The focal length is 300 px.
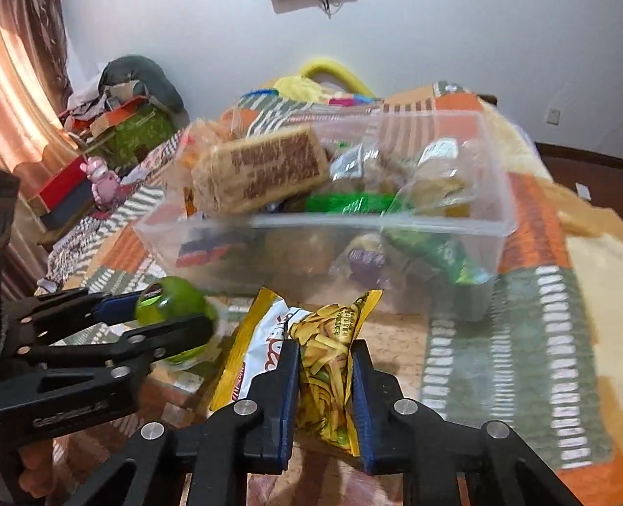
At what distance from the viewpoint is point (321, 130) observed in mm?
261

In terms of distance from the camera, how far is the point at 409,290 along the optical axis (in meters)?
0.151

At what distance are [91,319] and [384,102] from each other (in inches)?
26.37

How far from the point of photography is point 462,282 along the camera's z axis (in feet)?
0.434

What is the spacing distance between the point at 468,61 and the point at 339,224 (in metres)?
1.506

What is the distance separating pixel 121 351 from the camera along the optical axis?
101 millimetres

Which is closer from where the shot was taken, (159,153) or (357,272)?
(357,272)

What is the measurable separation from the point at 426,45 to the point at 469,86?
11.41 inches

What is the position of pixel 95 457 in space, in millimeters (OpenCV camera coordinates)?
(-148, 133, 129)

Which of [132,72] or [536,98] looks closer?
[536,98]

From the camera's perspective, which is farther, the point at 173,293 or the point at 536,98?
the point at 536,98

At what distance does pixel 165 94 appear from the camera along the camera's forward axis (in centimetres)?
141.4

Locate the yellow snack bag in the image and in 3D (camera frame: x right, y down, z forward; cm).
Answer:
(325, 369), at (0.5, 4.2, 10.5)

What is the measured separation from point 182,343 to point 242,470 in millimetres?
87

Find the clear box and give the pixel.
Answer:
[491, 217]

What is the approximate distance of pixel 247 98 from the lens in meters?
0.748

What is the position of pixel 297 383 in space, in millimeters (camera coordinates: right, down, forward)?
(-5, 43, 95)

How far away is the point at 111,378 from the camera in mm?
83

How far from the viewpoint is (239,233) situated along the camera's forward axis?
166 mm
